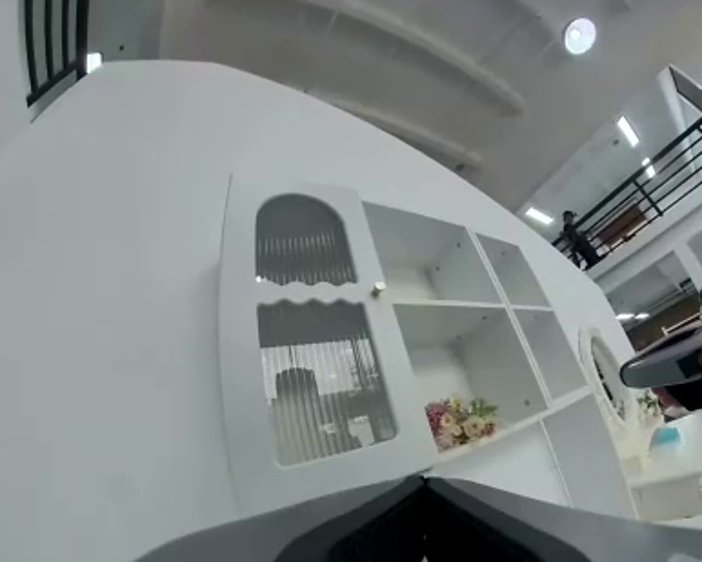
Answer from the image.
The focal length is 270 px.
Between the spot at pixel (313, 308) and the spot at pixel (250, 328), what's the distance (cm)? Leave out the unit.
11
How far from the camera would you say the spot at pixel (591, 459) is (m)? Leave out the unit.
0.54
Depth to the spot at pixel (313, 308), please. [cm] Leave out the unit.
46
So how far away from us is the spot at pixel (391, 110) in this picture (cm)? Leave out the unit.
433
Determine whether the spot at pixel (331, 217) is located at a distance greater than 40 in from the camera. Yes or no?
No
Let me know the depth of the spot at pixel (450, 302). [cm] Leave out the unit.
61
